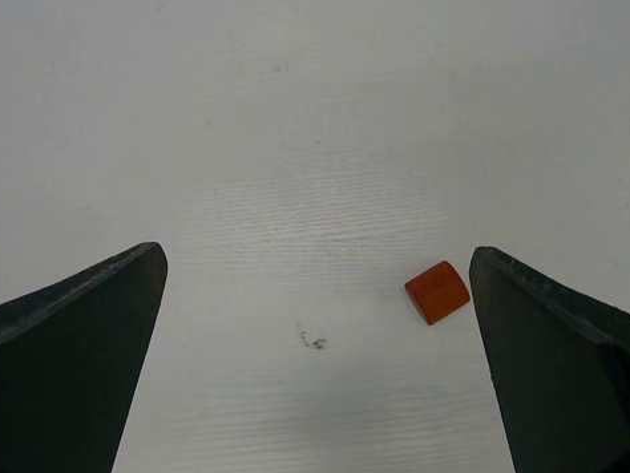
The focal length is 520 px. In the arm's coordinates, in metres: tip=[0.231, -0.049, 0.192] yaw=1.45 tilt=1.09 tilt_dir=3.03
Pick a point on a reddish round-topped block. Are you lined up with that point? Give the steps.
Reddish round-topped block: at (435, 290)
Going straight down, the gripper lands at: (332, 283)
Gap right in the image ≈ 0.062 m
Gap up in the image ≈ -0.004 m
Image right, in the arm's axes = (cos(yaw), sin(yaw)) = (cos(1.45), sin(1.45)) = (0.121, 0.993)
Image up, in the arm's axes = (-sin(yaw), cos(yaw)) = (-0.993, 0.121)
Move = gap right · image right + gap up · image up = 0.062 · (0.121, 0.993) + (-0.004) · (-0.993, 0.121) = (0.011, 0.061) m
Goal = tip + move = (0.231, -0.049) + (0.011, 0.061) = (0.242, 0.012) m
Distance to move = √(0.011² + 0.061²) = 0.062 m
Lined up (within 0.02 m)? 0.062 ≥ 0.02, so no
